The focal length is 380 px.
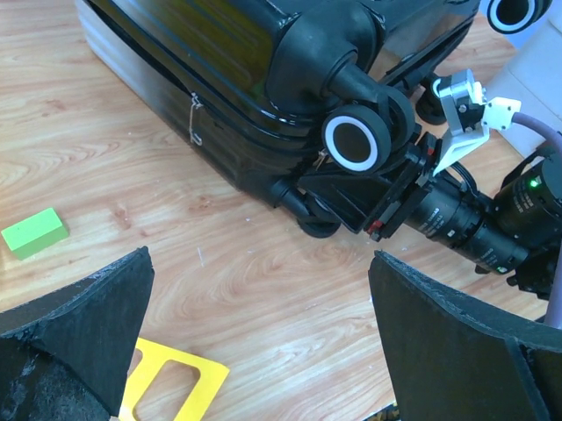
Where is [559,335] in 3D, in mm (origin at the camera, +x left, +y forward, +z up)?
(-55, 77, -25)

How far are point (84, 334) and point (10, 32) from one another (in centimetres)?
58.4

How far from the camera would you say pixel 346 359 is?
15.25 inches

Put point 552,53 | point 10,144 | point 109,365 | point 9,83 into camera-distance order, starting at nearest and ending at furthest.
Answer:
1. point 109,365
2. point 10,144
3. point 9,83
4. point 552,53

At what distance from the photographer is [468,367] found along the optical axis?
0.266ft

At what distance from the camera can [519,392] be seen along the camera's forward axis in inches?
2.58

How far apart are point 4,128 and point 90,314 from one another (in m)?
0.447

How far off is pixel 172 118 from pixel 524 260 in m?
0.391

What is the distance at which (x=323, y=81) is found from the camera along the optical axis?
0.272 metres

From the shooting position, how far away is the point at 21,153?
41.5 cm

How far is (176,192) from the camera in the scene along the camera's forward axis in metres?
0.436

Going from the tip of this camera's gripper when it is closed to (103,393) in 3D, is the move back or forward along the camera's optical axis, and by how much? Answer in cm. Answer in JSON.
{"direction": "back", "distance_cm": 4.8}

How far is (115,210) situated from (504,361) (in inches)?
15.96

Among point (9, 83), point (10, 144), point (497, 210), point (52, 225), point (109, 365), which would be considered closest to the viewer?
point (109, 365)

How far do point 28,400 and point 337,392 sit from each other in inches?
13.76

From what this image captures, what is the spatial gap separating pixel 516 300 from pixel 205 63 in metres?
0.448

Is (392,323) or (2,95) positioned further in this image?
(2,95)

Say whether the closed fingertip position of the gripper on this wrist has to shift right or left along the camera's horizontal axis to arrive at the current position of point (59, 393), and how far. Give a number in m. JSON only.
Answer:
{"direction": "left", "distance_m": 0.040}

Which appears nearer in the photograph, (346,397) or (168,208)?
(346,397)

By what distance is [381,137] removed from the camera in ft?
0.867

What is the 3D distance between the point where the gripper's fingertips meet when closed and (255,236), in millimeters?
284

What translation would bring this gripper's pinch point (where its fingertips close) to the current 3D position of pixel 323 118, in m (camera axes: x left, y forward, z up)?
(-0.043, 0.172, 0.096)

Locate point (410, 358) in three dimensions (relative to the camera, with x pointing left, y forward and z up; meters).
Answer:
(-0.037, 0.110, -0.043)

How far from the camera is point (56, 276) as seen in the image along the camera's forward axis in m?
0.361

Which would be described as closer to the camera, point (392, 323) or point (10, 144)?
point (392, 323)

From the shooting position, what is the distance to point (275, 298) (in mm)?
401

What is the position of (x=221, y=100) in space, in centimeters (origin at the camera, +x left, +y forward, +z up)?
(5.3, 33.4, 9.7)
